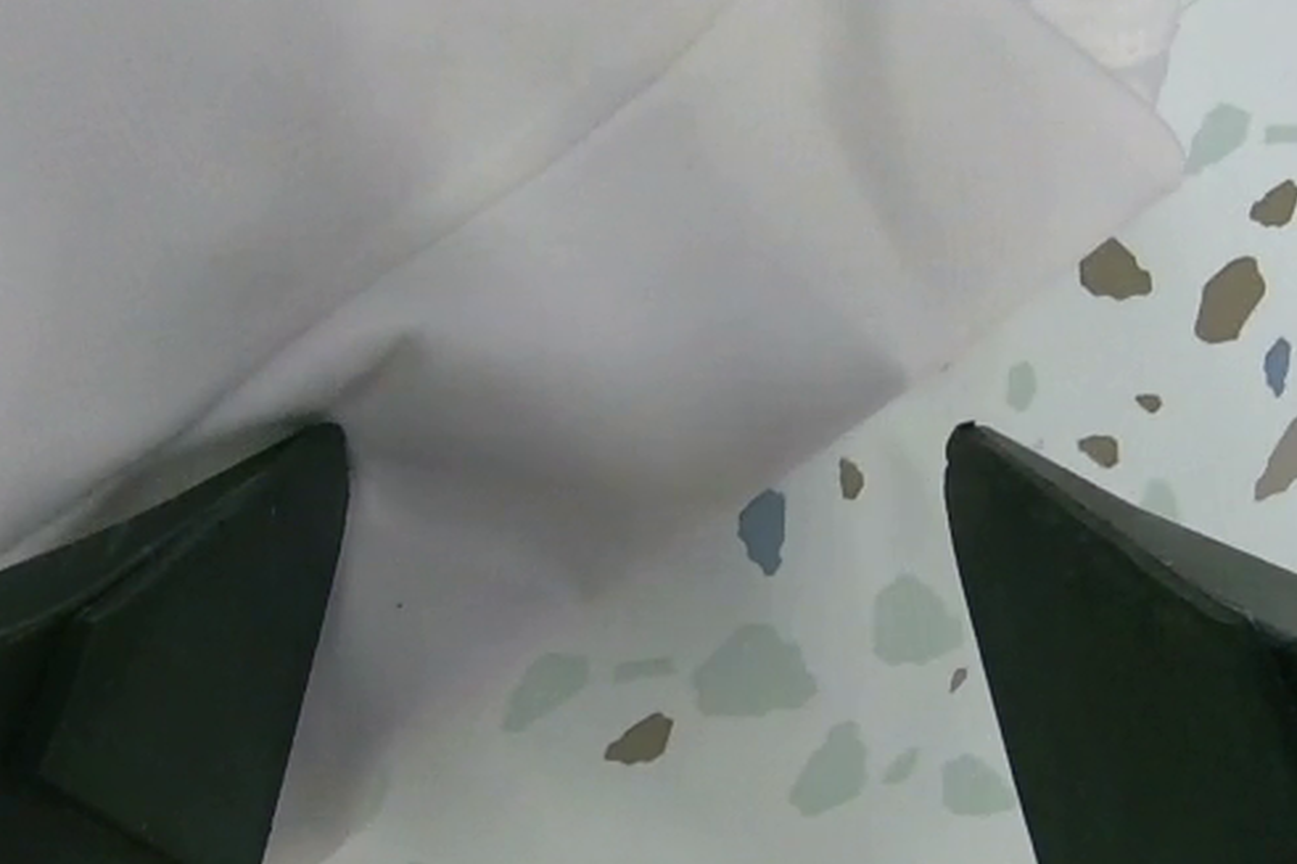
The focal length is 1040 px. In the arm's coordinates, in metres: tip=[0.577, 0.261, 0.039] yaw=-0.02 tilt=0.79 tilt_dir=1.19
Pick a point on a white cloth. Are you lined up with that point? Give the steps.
White cloth: at (558, 83)
Spot straight below the gripper: (622, 435)
Offset right in the image ≈ -0.007 m
Offset up in the image ≈ 0.053 m
Image right, in the arm's axes = (cos(yaw), sin(yaw)) = (cos(-0.02), sin(-0.02)) = (1.000, -0.020)
Image up, in the arm's axes = (-sin(yaw), cos(yaw)) = (0.020, 1.000)
Move = offset right · image right + offset up · image up = -0.007 · (1.000, -0.020) + 0.053 · (0.020, 1.000) = (-0.006, 0.053) m
Target = tip + move = (0.577, 0.261) + (-0.006, 0.053) = (0.571, 0.314) m
Length of the move = √((-0.006)² + 0.053²) = 0.053 m
Lined up (within 0.02 m)? 0.053 ≥ 0.02, so no
